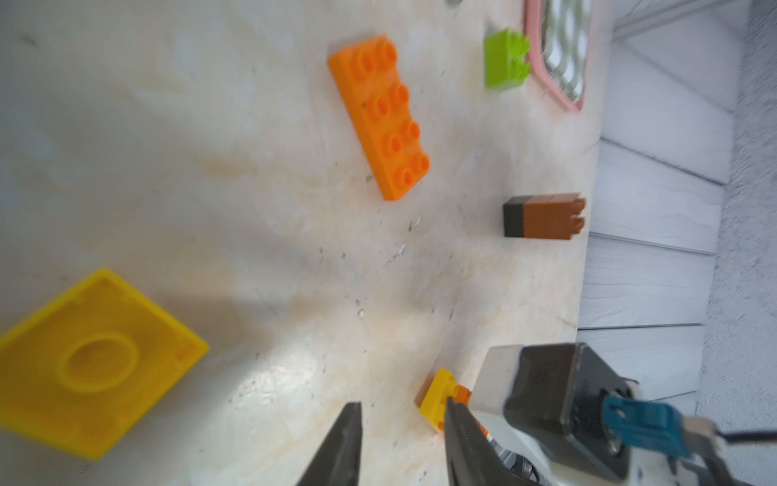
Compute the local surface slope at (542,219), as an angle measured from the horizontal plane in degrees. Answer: 89
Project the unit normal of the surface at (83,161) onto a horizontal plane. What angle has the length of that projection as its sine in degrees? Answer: 0
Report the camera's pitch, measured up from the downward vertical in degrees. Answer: 46
